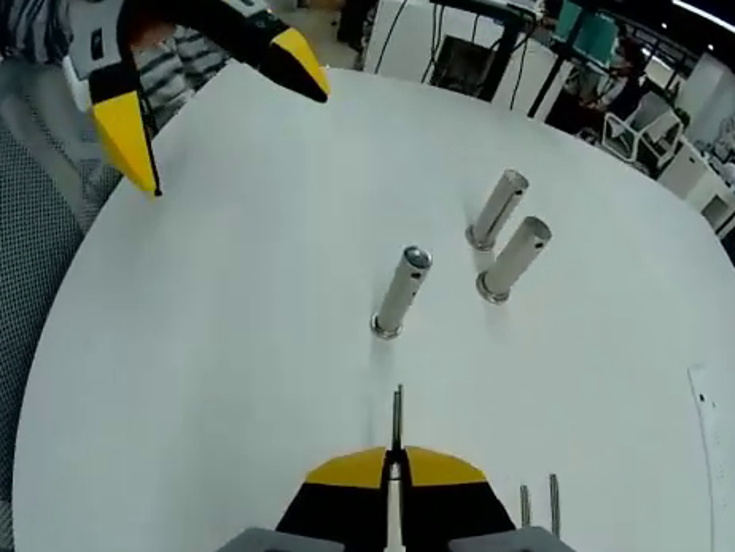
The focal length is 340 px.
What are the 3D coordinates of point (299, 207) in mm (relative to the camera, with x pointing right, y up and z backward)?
(-49, 50, -240)

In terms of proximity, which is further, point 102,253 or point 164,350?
point 102,253

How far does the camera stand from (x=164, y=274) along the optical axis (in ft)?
0.611

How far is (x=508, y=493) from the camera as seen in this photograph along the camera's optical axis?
144mm

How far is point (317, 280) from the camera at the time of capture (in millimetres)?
205

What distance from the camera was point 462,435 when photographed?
0.531 ft

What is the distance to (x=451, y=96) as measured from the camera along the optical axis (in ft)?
1.461

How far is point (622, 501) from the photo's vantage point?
14.1 cm

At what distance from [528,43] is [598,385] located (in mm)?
1944

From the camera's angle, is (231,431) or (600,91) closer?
(231,431)

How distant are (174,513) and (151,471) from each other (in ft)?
0.077

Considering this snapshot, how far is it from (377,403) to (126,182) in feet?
0.890

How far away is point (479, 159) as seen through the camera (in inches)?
13.25

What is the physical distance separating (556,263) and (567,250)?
0.031 meters

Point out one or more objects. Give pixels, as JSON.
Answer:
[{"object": "thin cotter pin", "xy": [396, 420]}]

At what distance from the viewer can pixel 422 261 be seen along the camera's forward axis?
0.144 meters

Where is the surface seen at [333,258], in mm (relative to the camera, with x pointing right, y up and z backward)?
(-22, 11, -217)

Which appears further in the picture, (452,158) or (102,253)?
(452,158)
